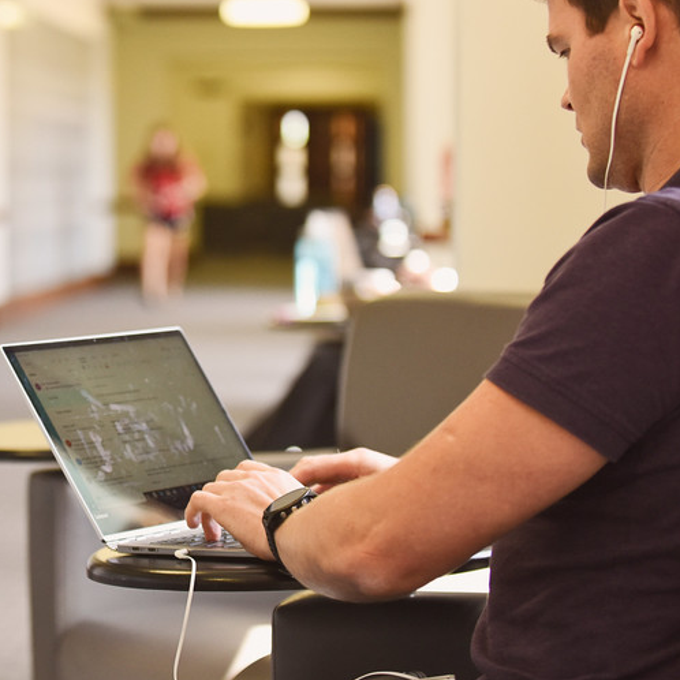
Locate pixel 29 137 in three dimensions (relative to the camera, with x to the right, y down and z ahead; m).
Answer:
(-3.02, -1.97, 13.52)

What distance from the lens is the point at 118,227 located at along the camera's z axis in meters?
18.6

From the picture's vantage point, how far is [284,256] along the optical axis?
2212 cm

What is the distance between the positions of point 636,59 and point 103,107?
16.7m

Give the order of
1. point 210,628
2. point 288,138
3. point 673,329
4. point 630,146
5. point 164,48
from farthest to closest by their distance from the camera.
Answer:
1. point 288,138
2. point 164,48
3. point 210,628
4. point 630,146
5. point 673,329

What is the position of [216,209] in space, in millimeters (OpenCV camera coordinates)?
(-1980, -2090, 22327)

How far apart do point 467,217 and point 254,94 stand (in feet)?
65.4

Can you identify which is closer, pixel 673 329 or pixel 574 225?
pixel 673 329

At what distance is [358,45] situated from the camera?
754 inches

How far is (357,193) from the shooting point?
2544 centimetres

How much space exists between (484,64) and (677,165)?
234 centimetres

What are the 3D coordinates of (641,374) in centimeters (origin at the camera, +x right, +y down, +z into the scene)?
(25, 3, 116)

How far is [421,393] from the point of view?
267cm

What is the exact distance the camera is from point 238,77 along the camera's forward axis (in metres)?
22.4

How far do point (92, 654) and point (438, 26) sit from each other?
673 cm

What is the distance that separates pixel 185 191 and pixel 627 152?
1315cm

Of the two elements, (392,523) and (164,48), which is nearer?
(392,523)

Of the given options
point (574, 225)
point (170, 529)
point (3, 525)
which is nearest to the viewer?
point (170, 529)

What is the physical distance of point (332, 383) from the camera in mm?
4987

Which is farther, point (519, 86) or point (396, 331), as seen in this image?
point (519, 86)

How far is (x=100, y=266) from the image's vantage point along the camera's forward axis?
1722 centimetres

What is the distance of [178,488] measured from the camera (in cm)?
180

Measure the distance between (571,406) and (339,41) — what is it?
1847 cm
